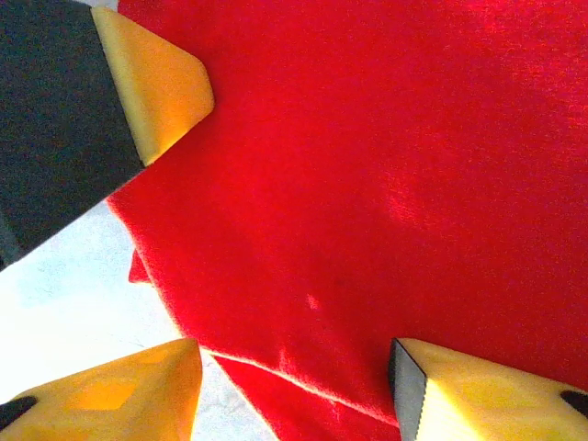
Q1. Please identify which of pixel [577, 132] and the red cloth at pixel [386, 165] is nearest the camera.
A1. pixel [577, 132]

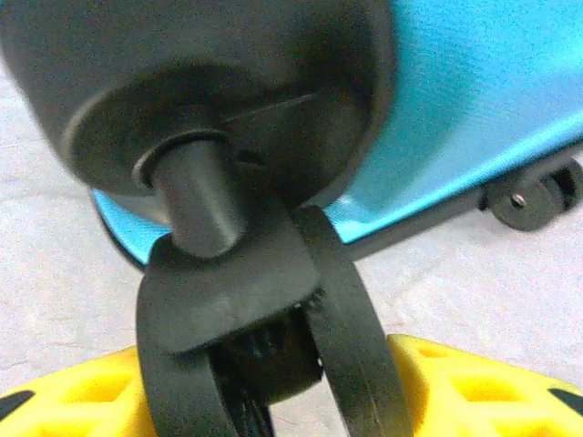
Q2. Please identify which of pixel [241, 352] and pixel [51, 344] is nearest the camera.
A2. pixel [241, 352]

